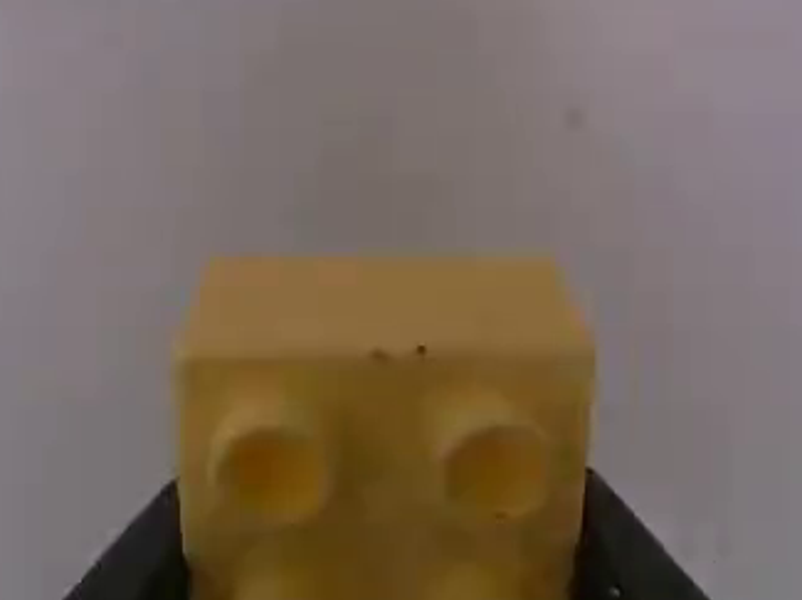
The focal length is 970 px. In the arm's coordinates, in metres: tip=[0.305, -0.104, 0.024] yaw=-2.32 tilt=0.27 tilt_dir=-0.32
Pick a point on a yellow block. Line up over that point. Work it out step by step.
Yellow block: pixel (383, 319)
Where the gripper would land: (383, 527)
Error right in the picture: about 0.001 m
Error up in the picture: about 0.025 m
Picture right, in the arm's axes = (cos(yaw), sin(yaw)) = (cos(-2.32), sin(-2.32)) = (-0.681, -0.732)
Picture up, in the arm's axes = (-sin(yaw), cos(yaw)) = (0.732, -0.681)
Move = error right * picture right + error up * picture up = 0.001 * (-0.681, -0.732) + 0.025 * (0.732, -0.681) = (0.018, -0.018) m
Goal = tip + move = (0.305, -0.104) + (0.018, -0.018) = (0.323, -0.122) m
Distance to move = sqrt(0.018^2 + (-0.018)^2) = 0.025 m
Already lined up (within 0.02 m)? 0.025 >= 0.02, so no
